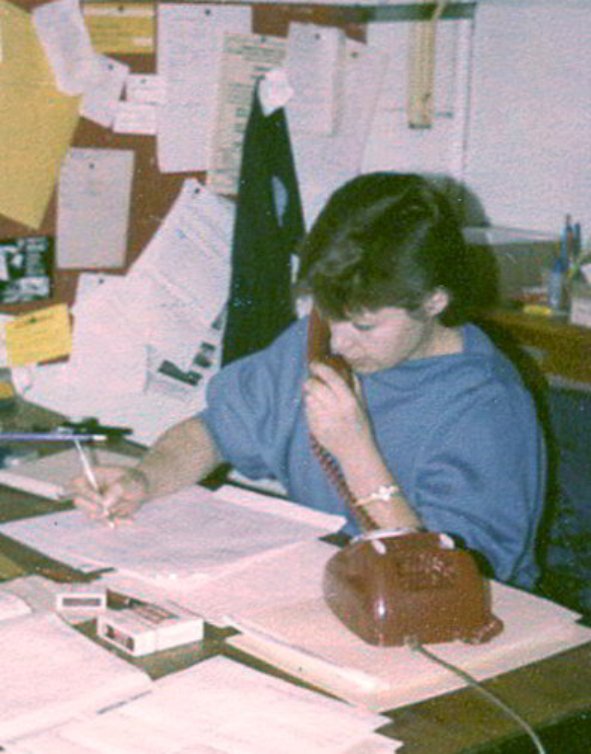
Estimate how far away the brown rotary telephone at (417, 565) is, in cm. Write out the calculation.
Opposite edges: (307, 321), (502, 629)
True size parallel to the image plane ≈ 36.3 cm
Size in the image = √((502 − 307)² + (629 − 321)²) = 365 px
Focal length ≈ 1120 px
Depth = focal length × true size / size in the image = 1120 × 36.3 / 365 = 111.4 cm
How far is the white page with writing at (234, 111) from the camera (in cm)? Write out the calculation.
Opposite edges: (255, 34), (233, 195)
True size parallel to the image plane ≈ 34.1 cm
Size in the image = √((255 − 233)² + (195 − 34)²) = 162 px
Depth = focal length × true size / size in the image = 1120 × 34.1 / 162 = 235.8 cm
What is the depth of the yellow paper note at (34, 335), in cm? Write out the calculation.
Opposite edges: (4, 335), (72, 335)
True size parallel to the image plane ≈ 13.2 cm
Size in the image = 72 − 4 = 68 px
Depth = focal length × true size / size in the image = 1120 × 13.2 / 68 = 217.4 cm
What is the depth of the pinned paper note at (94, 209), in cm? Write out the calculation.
Opposite edges: (97, 149), (90, 270)
True size parallel to the image plane ≈ 23.8 cm
Size in the image = √((97 − 90)² + (270 − 149)²) = 121 px
Depth = focal length × true size / size in the image = 1120 × 23.8 / 121 = 220.3 cm
